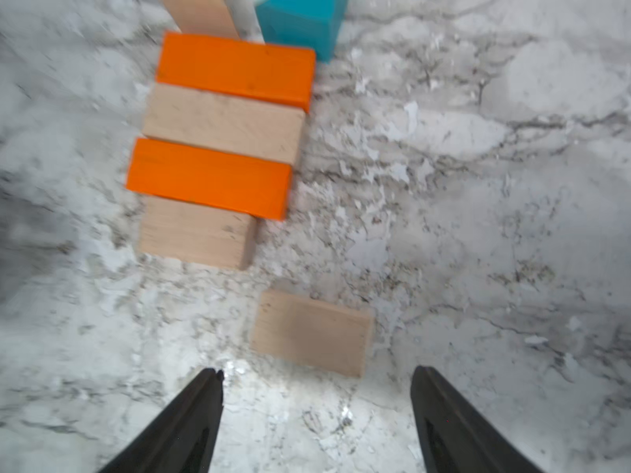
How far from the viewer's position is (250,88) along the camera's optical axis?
14.7 centimetres

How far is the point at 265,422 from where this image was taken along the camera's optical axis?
14.4 cm

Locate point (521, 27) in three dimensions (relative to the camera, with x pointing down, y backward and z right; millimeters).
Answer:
(-120, -165, 126)

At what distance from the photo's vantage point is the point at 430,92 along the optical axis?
0.16 m

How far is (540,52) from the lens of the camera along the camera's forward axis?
16.3 centimetres

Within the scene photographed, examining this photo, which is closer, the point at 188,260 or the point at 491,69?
the point at 188,260

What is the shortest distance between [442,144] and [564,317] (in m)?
0.11

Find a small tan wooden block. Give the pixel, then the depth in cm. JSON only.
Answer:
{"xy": [310, 332], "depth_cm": 13.5}

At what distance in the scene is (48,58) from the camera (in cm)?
16.5

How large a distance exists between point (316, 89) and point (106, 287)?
0.17m

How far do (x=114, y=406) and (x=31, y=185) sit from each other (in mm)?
133

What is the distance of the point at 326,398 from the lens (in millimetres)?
145

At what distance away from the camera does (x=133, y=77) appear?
0.16 metres

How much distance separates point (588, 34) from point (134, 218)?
0.961 ft

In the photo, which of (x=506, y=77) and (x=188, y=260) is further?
(x=506, y=77)

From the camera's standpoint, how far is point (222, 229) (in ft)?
0.46

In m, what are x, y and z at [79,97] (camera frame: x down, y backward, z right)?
(-0.081, -0.163, -0.149)
